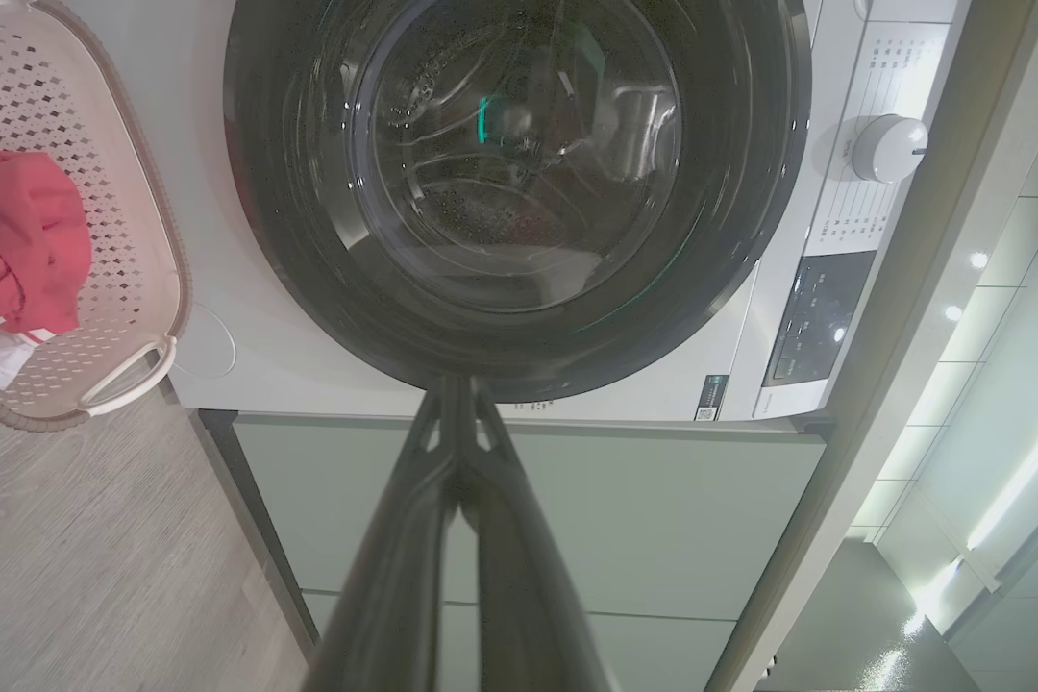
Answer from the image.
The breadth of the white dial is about 6.1 cm.
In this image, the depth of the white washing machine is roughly 51.6 cm.
